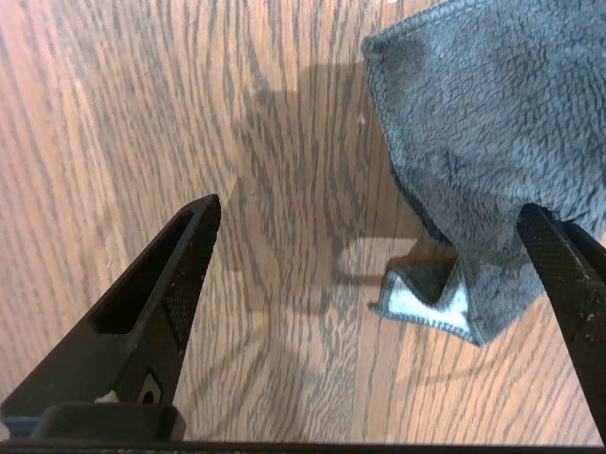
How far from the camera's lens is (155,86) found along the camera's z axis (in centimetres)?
17.7

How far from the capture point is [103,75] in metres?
0.177

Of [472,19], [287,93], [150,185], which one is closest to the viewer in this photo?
[472,19]

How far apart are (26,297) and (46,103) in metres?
0.117

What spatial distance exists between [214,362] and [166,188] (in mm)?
111

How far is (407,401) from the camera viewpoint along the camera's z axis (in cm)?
24.6

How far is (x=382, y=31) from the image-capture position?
0.493 feet

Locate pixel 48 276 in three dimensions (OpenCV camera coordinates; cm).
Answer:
(-13.7, 2.7, 23.2)

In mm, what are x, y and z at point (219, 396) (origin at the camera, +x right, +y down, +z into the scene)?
(-52, 106, 262)

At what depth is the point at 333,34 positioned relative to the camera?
15.8 centimetres

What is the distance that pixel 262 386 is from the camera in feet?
0.832

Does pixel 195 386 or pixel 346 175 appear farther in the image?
pixel 195 386

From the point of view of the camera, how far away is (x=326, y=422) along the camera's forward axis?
26.3 centimetres

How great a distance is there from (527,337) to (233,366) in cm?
17.0

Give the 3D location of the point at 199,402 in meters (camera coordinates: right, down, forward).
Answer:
(-0.065, 0.112, 0.267)

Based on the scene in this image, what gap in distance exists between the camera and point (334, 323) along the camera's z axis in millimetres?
224

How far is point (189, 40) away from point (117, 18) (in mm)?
29

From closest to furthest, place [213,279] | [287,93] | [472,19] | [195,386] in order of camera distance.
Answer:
[472,19], [287,93], [213,279], [195,386]

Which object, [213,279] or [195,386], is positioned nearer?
[213,279]

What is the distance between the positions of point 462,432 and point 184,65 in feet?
0.867

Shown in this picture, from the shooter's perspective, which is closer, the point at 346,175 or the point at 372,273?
the point at 346,175

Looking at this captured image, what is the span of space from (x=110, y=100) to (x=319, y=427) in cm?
22.4

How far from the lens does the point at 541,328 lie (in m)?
0.210
